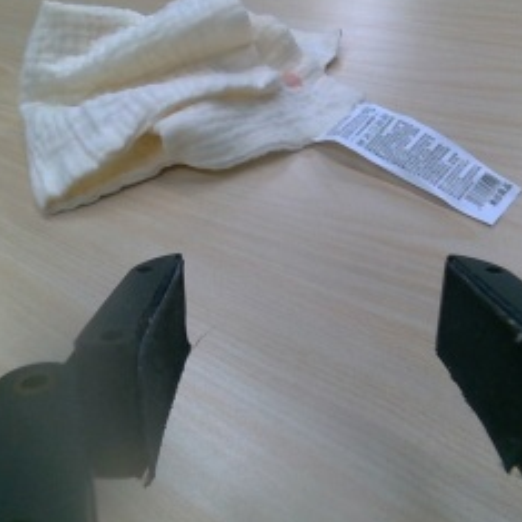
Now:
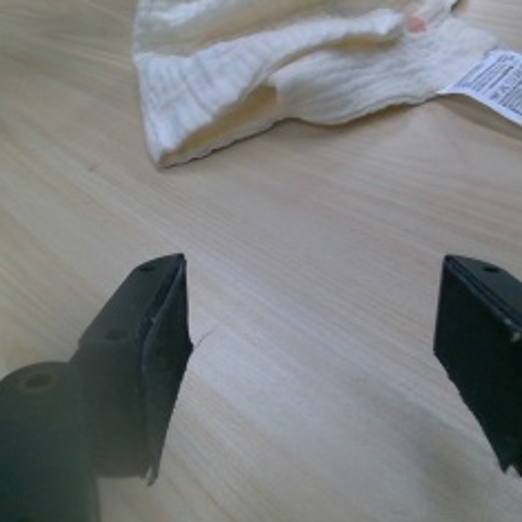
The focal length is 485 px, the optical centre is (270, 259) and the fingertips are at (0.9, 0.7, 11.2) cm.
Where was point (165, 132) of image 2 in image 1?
[51, 179]
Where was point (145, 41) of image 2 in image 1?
[32, 91]
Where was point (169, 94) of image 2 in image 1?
[56, 142]
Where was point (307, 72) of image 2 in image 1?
[190, 121]
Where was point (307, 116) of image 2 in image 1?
[193, 162]
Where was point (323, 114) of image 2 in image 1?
[207, 160]
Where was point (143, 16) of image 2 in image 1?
[29, 67]
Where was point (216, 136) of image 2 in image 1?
[104, 183]
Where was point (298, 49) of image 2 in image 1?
[182, 100]
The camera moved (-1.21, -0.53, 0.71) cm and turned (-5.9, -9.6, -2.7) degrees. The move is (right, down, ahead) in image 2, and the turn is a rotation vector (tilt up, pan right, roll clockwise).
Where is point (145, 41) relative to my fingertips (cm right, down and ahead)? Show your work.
Same point in image 1: (32, 91)
Lens distortion: small, but the point shifts too little to triangulate reliably
Depth by eye ~ 24.9 cm
Right of the camera = (x - centre x) * depth / focal length = (145 - 270) * 24.9 / 485 = -6.4 cm
Down from the camera = (y - centre y) * depth / focal length = (41 - 259) * 24.9 / 485 = -11.2 cm
From the fingertips = (right, down, depth) - fingertips = (-6.4, -11.2, 24.9) - (0.9, 0.7, 11.2) = (-7.3, -11.9, 13.7) cm
Would the fingertips close on that exact spot? no
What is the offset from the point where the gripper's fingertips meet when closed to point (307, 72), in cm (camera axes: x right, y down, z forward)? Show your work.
Same point in image 1: (190, 121)
Lens distortion: small
Without the rotation = (190, 121) rotated by (5.9, 9.6, 2.7) degrees = (279, 65)
Disparity in x = 279 - 307 = -28 px
Pixels from centre = 279 - 270 = 9 px
Depth = (focal length * move right - pixels from centre * move ahead) / disparity = (485 * (-1.21) - 9 * 0.71) / (-28) = (-586.85 - 6.39) / (-28) = -593.24 / (-28) = 21.2 cm
Right of the camera = (x - centre x) * depth / focal length = (307 - 270) * 21.2 / 485 = 1.6 cm
Down from the camera = (y - centre y) * depth / focal length = (72 - 259) * 21.2 / 485 = -8.2 cm
From the fingertips = (right, down, depth) - fingertips = (1.6, -8.2, 21.2) - (0.9, 0.7, 11.2) = (0.7, -8.9, 10.0) cm
Would the fingertips close on that exact spot? no
